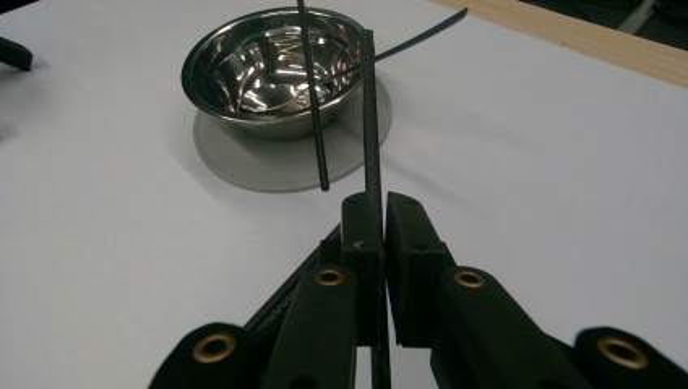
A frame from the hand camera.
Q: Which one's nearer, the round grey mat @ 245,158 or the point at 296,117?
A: Looks like the point at 296,117.
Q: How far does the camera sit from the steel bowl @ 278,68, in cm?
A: The depth is 29.7 centimetres.
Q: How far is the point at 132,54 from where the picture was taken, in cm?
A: It's 35.7 centimetres away.
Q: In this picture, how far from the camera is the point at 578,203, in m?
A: Somewhere near 0.227 metres.
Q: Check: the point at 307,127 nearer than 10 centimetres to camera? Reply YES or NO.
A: NO
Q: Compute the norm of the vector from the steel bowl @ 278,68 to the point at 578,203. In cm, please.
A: That's roughly 24.6 centimetres.
